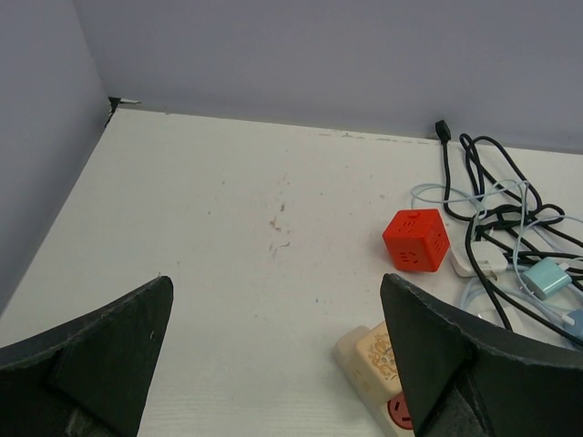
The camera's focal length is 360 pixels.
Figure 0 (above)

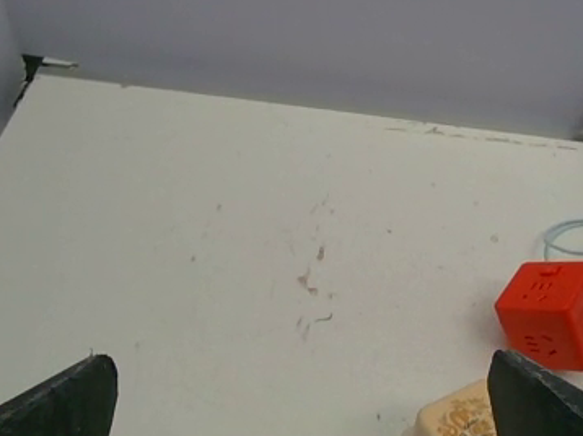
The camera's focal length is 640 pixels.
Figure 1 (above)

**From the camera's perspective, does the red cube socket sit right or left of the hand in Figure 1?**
right

